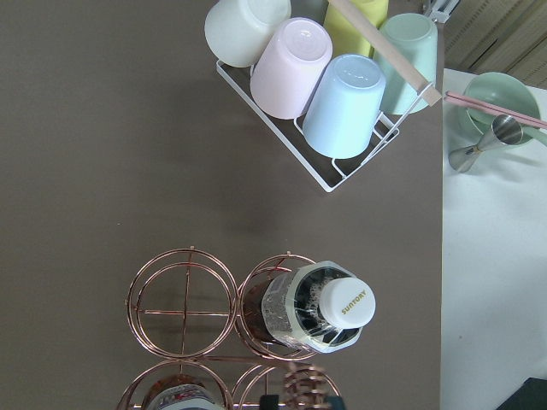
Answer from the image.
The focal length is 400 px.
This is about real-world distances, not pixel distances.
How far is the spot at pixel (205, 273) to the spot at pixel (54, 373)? The straight-line distance between the spot at pixel (205, 273) and the spot at pixel (54, 373) is 7.2 inches.
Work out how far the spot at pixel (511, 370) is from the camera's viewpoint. From where the picture was taken, the spot at pixel (511, 370) is about 22.4 inches away.
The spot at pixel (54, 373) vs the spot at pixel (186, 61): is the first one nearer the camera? Yes.
